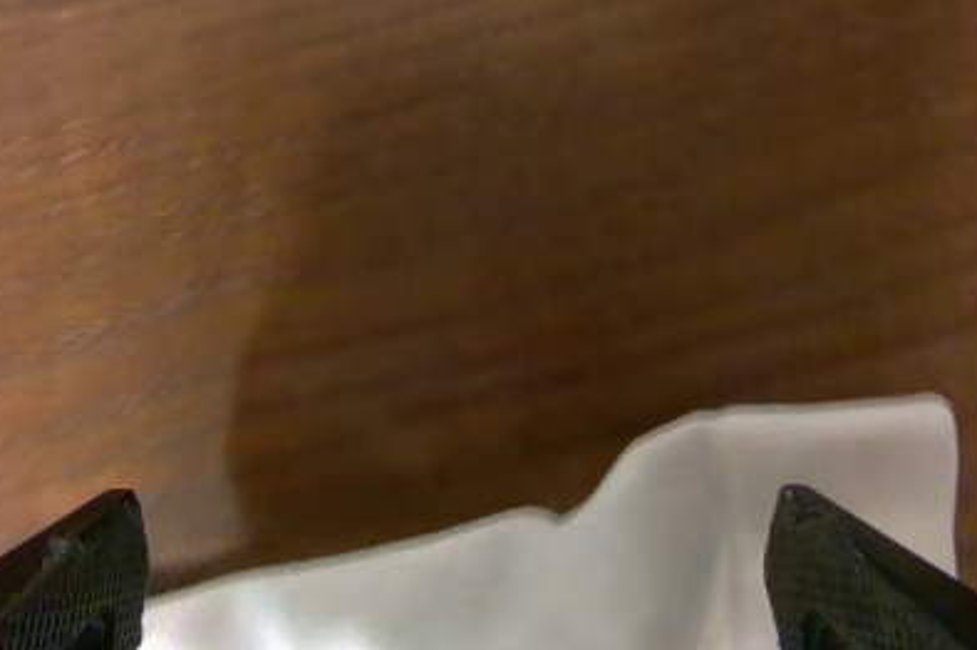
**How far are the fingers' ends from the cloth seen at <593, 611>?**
approximately 27 mm

